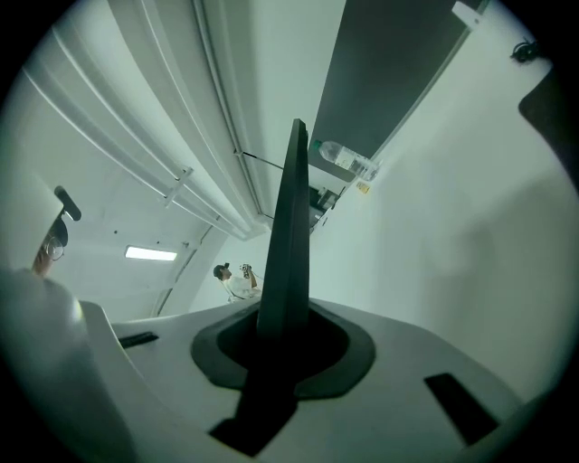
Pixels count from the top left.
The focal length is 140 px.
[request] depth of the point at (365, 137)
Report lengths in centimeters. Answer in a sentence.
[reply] The point at (365, 137) is at a depth of 36.1 cm.
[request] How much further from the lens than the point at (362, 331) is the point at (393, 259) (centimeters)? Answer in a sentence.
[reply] The point at (393, 259) is farther from the camera than the point at (362, 331) by 12.5 cm.
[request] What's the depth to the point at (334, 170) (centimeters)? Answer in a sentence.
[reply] The depth at the point at (334, 170) is 57.1 cm.
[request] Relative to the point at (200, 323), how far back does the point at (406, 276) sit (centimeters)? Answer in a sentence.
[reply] Subtracting the depth of the point at (200, 323) from that of the point at (406, 276) gives 8.3 cm.
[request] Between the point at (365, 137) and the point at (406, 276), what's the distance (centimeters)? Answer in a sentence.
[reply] In the real scene, the point at (365, 137) and the point at (406, 276) are separated by 42.9 cm, point to point.
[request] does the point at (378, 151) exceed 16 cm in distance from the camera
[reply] yes
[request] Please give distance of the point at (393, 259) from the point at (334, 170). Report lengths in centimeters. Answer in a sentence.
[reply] Taking depth into account, the point at (393, 259) and the point at (334, 170) are 50.1 cm apart.
